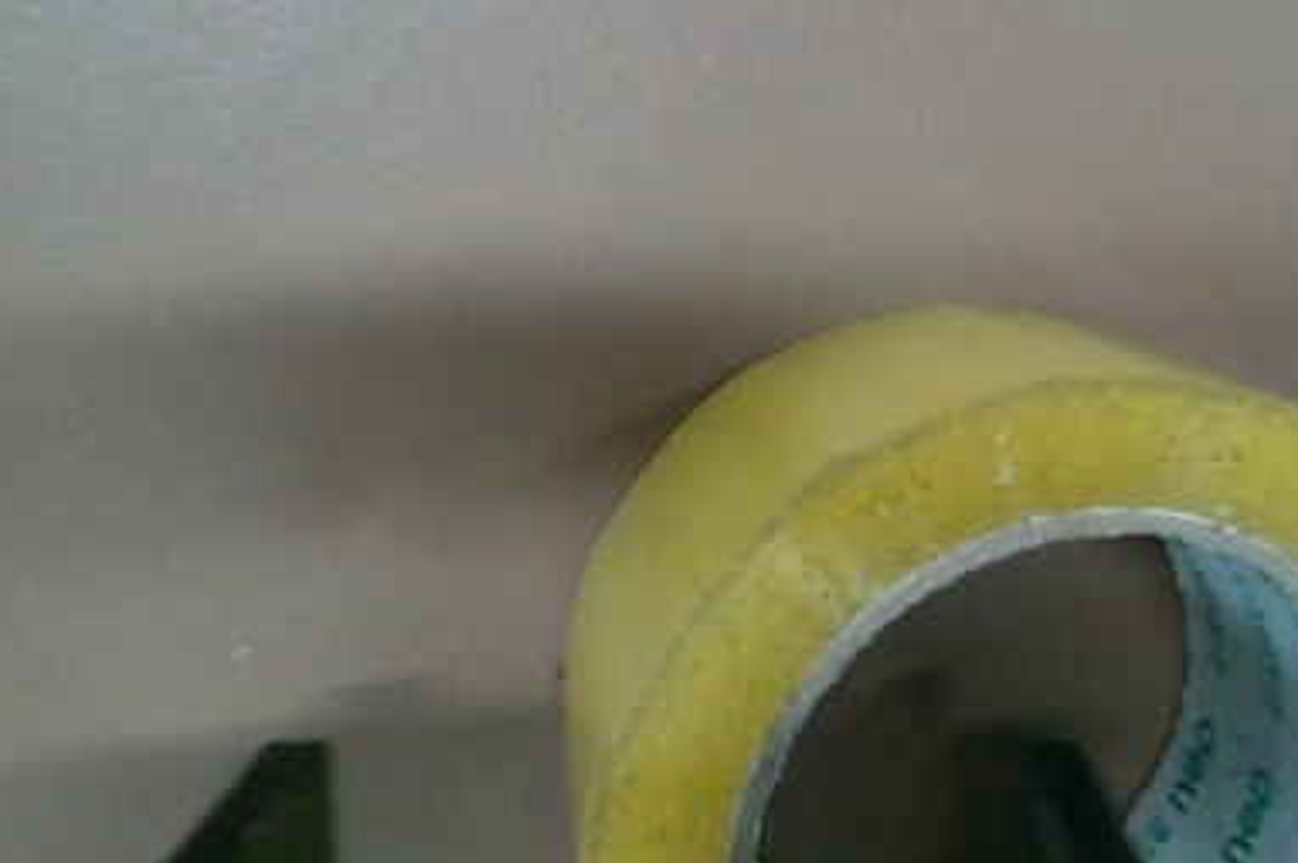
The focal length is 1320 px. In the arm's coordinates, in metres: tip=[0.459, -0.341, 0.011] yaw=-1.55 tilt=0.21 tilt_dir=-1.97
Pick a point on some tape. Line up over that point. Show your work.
Tape: pixel (783, 582)
Going straight down, the gripper lands at: (675, 784)
Gap right in the picture: about 0.007 m
Gap up in the picture: about 0.039 m
Picture right, in the arm's axes = (cos(yaw), sin(yaw)) = (cos(-1.55), sin(-1.55)) = (0.021, -1.000)
Picture up, in the arm's axes = (-sin(yaw), cos(yaw)) = (1.000, 0.021)
Move = gap right * picture right + gap up * picture up = 0.007 * (0.021, -1.000) + 0.039 * (1.000, 0.021) = (0.039, -0.006) m
New position = tip + move = (0.459, -0.341) + (0.039, -0.006) = (0.498, -0.347) m
Distance to move = sqrt(0.039^2 + (-0.006)^2) = 0.039 m
Lined up before moving (within 0.02 m)? 0.039 >= 0.02, so no
